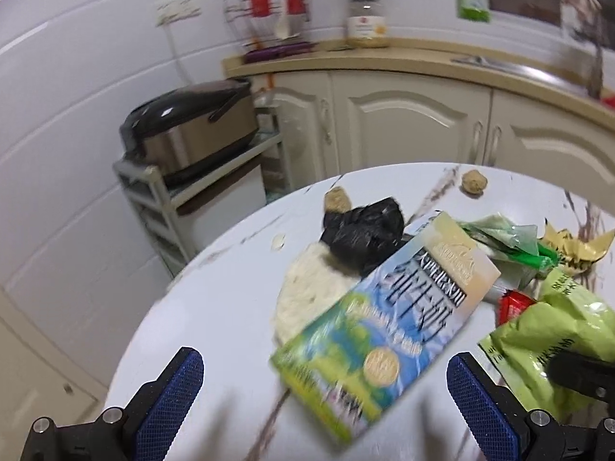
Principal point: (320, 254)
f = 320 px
Where is the snack wrapper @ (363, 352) located with respect to the camera? Answer as x, y, z in metres, with axes x right, y down, z forward.
0.017, 0.035, 0.142
How is the green-and-white plastic packet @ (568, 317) positioned relative to the camera? Give its x, y, z in metres, where the axes are x right, y down, z forward.
0.132, 0.023, 0.134
